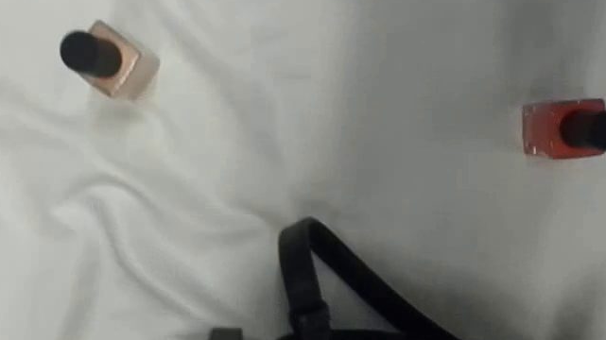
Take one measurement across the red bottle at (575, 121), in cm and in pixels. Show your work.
Physical span ≈ 2.7 cm
Edges: (574, 101), (577, 157)
Apparent span = √((577 - 574)² + (157 - 101)²) = 56 px
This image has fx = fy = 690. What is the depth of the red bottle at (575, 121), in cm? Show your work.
Distance = focal length × physical span / apparent span = 690 × 2.7 / 56 = 33.3 cm
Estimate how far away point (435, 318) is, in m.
0.394
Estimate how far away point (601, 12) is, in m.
0.359
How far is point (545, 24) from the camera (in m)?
0.361
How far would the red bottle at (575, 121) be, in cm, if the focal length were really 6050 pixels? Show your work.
Distance = focal length × physical span / apparent span = 6050 × 2.7 / 56 = 291.7 cm
